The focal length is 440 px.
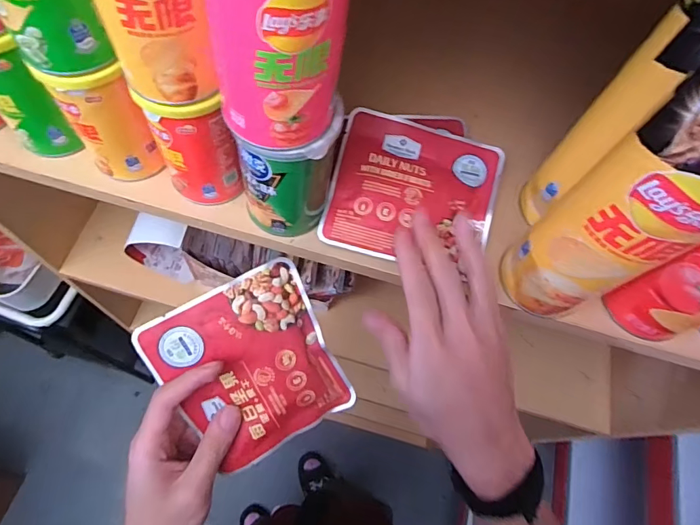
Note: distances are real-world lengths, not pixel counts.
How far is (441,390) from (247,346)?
13.2 centimetres

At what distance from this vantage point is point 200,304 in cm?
29.4

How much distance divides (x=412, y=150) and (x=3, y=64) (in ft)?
0.99

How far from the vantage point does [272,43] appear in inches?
7.48

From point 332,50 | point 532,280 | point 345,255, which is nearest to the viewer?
point 332,50

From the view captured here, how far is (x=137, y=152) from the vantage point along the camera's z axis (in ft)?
1.10

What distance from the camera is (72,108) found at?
0.28 meters

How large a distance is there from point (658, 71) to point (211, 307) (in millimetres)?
295

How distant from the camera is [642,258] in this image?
25.7 centimetres

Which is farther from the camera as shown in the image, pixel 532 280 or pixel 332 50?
pixel 532 280

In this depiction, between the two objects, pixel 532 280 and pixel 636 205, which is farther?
pixel 532 280

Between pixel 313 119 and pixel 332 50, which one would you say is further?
pixel 313 119

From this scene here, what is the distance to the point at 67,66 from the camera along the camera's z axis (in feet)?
0.84

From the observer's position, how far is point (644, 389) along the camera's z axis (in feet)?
1.93

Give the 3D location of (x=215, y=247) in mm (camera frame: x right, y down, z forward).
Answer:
(-175, -19, 560)

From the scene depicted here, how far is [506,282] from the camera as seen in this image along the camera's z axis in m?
0.36

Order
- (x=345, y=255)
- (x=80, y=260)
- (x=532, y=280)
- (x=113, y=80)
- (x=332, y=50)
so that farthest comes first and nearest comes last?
1. (x=80, y=260)
2. (x=345, y=255)
3. (x=532, y=280)
4. (x=113, y=80)
5. (x=332, y=50)

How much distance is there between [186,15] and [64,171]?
0.22 metres

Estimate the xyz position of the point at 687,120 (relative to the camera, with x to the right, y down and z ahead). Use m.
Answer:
(0.142, -0.060, 0.198)

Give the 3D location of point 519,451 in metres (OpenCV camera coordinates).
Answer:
(0.114, 0.129, 0.310)

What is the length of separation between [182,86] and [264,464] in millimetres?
1291

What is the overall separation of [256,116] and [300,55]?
0.154ft

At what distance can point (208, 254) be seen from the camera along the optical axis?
565mm
